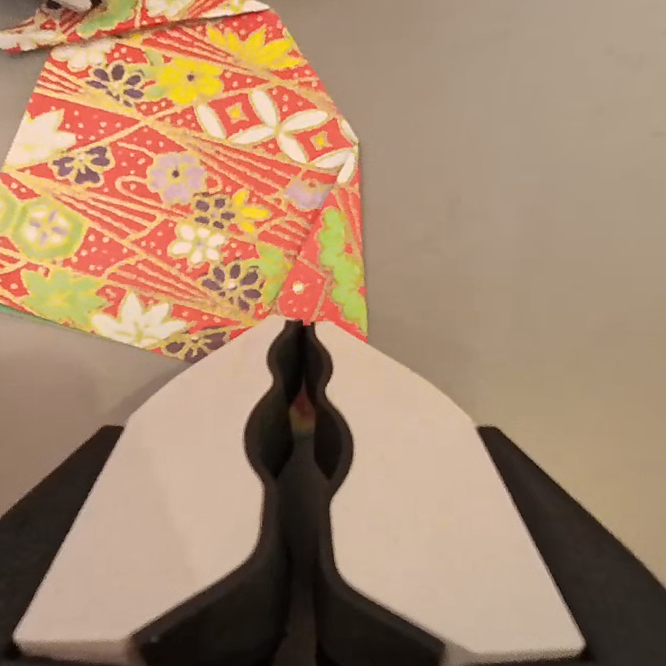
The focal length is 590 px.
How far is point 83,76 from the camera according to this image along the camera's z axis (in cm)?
15.8

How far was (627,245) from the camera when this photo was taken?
16.0 cm

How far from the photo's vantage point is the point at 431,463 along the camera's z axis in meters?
0.09

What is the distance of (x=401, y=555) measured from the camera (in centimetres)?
7.2

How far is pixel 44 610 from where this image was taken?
6.2 cm

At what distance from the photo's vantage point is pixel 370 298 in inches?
5.93

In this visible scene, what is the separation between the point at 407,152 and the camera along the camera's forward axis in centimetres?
16.1
